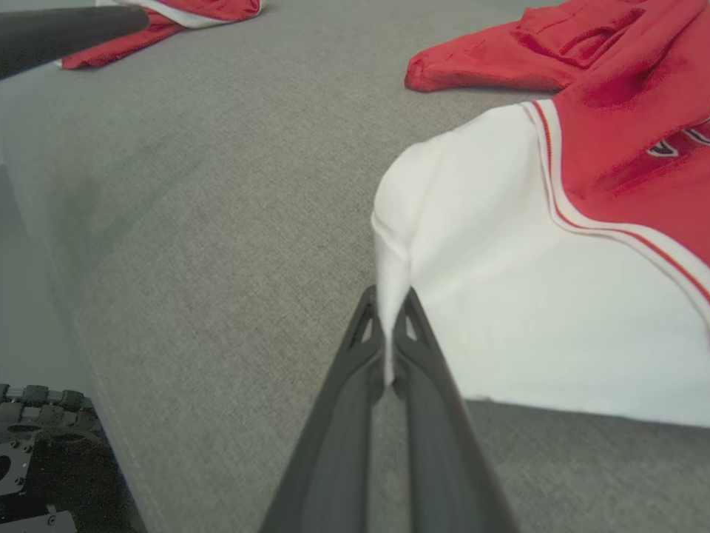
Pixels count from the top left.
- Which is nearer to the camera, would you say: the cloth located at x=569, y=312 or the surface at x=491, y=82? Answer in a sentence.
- Of the cloth located at x=569, y=312 and the surface at x=491, y=82, the shallower in depth is the cloth located at x=569, y=312.
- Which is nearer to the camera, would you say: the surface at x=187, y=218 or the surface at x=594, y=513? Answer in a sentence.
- Of the surface at x=187, y=218 and the surface at x=594, y=513, the shallower in depth is the surface at x=594, y=513.
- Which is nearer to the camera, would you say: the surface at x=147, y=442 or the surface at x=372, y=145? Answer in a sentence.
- Of the surface at x=147, y=442 and the surface at x=372, y=145, the shallower in depth is the surface at x=147, y=442.
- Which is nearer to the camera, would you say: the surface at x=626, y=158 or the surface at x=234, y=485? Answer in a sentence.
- Of the surface at x=626, y=158 and the surface at x=234, y=485, the shallower in depth is the surface at x=234, y=485.
